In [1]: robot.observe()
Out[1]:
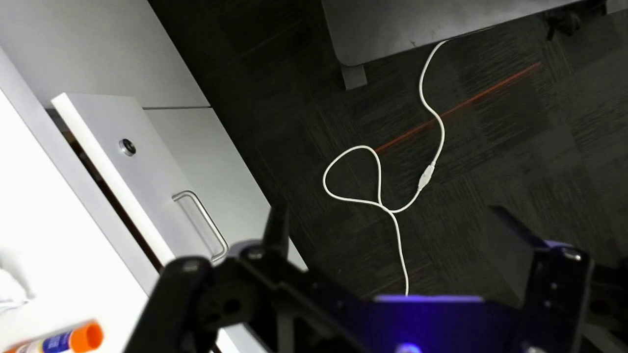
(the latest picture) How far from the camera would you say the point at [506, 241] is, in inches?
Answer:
5.5
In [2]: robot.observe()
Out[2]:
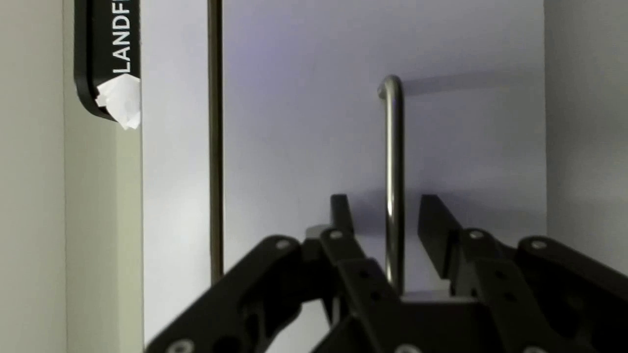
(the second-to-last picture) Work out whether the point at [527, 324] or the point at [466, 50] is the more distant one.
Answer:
point at [466, 50]
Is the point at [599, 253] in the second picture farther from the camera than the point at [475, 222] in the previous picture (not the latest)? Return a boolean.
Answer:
false
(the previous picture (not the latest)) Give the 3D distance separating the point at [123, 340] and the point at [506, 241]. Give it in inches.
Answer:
16.4
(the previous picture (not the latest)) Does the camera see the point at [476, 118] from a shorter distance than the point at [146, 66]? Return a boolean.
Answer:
false
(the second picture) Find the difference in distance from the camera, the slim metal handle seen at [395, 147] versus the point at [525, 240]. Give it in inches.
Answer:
1.0
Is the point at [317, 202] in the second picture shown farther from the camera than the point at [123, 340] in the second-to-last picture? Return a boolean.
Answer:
false
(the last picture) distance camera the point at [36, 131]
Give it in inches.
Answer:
29.8
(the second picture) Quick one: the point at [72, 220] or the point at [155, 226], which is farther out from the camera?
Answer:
point at [72, 220]
